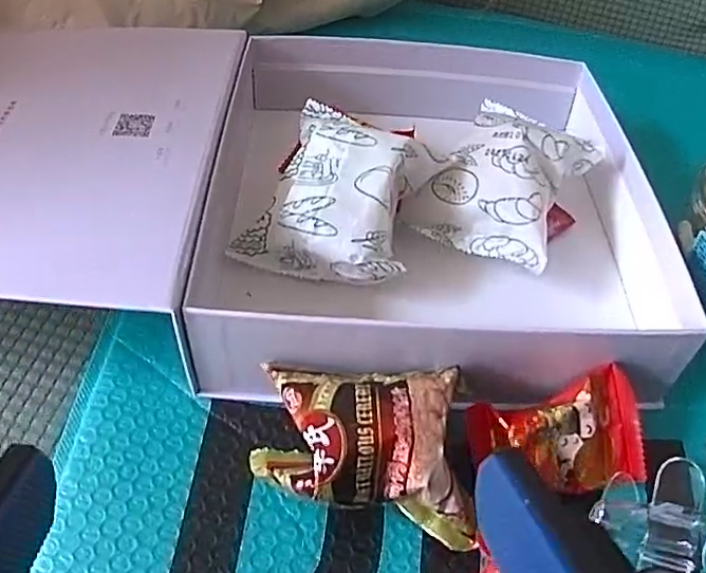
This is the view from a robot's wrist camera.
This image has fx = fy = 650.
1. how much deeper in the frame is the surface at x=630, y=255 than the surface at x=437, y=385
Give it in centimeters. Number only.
8.9
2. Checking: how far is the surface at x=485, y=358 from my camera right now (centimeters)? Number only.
25.3
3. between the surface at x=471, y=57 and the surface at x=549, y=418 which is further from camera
surface at x=471, y=57
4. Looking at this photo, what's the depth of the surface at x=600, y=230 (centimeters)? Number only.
36.0
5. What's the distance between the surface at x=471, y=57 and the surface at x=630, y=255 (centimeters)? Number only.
15.9
